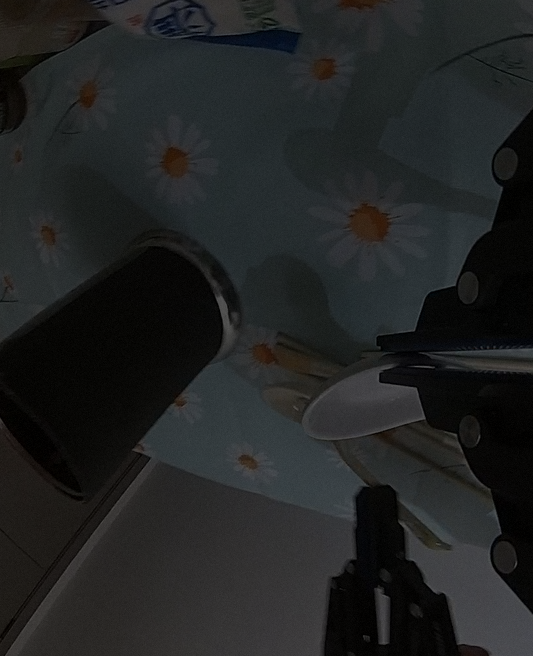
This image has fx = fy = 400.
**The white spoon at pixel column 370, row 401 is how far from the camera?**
approx. 131 millimeters

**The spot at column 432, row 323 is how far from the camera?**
approx. 92 millimeters

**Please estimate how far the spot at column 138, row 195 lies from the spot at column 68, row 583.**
approx. 1704 millimeters

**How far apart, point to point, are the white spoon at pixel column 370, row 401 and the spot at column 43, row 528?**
approx. 1615 millimeters

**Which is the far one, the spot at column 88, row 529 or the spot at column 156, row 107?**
the spot at column 88, row 529

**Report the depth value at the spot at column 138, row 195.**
approx. 276 millimeters

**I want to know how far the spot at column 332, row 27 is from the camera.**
approx. 163 millimeters

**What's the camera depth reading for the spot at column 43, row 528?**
approx. 1241 millimeters

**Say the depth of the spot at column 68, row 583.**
approx. 1283 millimeters

